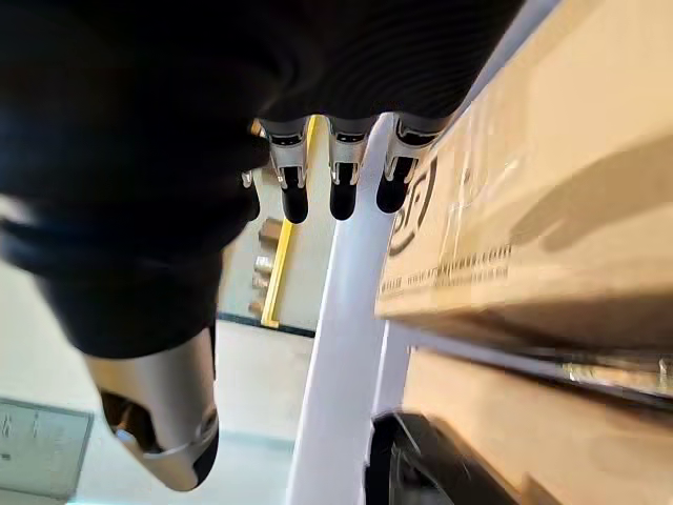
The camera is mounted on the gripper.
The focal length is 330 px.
Determine whether point (517,473) or point (403,42) is closer to the camera.
point (403,42)
I want to know how far point (149,265) is from the camera. I need it in centimeters. Digits only.
5.6
Point (606,421) or point (72,331), which one's closer?
point (72,331)
Say the depth of point (553,269). I need it in centimeters. Digits only.
9.5
